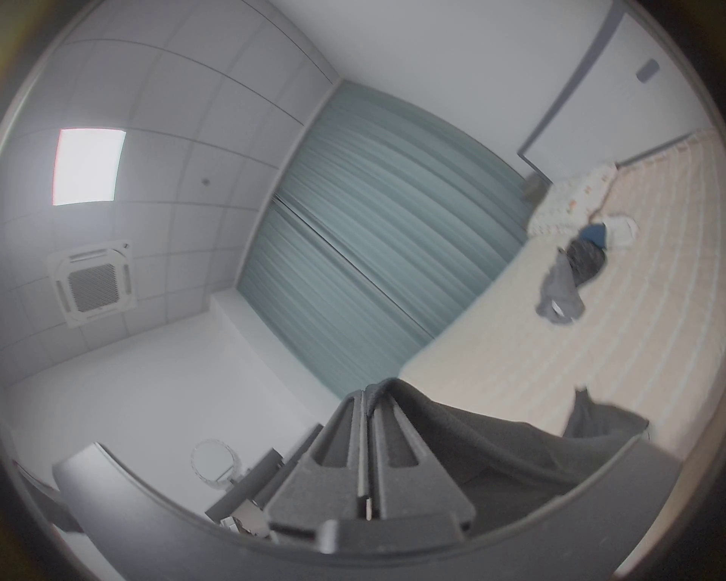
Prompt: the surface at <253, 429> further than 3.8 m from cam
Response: no

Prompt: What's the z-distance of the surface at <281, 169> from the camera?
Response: 2.07 m

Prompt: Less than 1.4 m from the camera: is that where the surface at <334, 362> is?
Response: no

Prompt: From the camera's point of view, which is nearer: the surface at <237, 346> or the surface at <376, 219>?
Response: the surface at <376, 219>

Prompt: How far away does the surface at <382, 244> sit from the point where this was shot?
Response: 1.87 m

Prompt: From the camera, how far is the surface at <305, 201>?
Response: 2.10 m

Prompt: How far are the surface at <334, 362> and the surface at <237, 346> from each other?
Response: 1.46 m

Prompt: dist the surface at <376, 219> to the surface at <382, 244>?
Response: 0.25 m

